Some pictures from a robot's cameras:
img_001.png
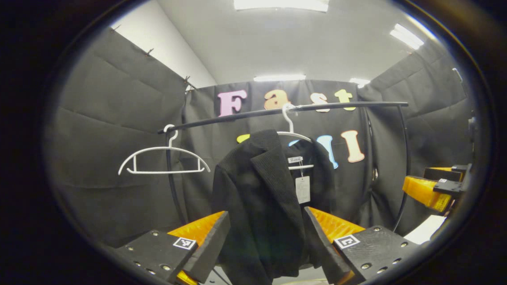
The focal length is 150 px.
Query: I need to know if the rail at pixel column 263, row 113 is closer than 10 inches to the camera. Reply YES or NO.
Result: NO.
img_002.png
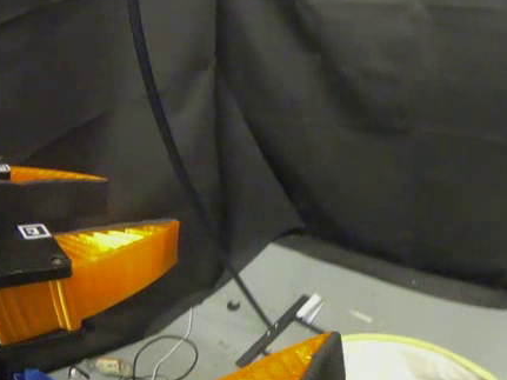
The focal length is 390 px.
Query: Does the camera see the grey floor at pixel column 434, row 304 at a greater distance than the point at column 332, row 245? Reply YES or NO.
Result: NO.
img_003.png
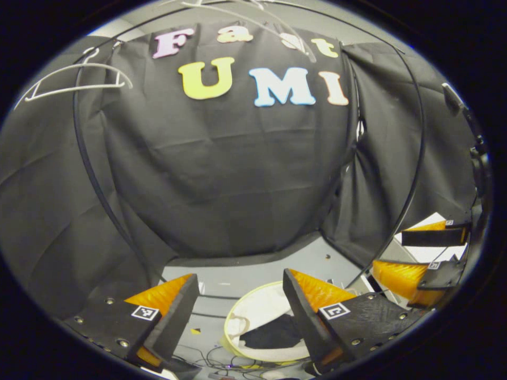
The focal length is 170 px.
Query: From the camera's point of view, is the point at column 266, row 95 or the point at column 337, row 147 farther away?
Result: The point at column 337, row 147.
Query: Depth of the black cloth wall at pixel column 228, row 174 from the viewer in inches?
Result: ~34.5 inches.
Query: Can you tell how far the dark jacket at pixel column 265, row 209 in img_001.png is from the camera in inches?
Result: ~10.8 inches.
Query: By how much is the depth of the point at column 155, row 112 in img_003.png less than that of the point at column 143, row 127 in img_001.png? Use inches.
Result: 4.2 inches.
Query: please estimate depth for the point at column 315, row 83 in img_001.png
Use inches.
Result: ~48.9 inches.
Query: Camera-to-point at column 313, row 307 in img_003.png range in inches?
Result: ~3.2 inches.
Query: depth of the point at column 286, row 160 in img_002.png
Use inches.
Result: ~42.8 inches.
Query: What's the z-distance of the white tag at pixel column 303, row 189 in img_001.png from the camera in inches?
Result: ~17.2 inches.
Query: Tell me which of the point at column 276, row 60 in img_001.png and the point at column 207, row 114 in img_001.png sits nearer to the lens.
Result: The point at column 207, row 114 in img_001.png.
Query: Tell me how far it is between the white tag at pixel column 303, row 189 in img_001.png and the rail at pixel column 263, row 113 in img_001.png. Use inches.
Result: ~12.5 inches.
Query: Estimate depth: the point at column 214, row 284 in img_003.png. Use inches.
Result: ~34.8 inches.
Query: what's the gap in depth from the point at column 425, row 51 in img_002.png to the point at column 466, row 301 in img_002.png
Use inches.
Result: ~9.5 inches.
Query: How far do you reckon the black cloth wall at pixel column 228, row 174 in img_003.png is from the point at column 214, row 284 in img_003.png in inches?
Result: ~30.3 inches.
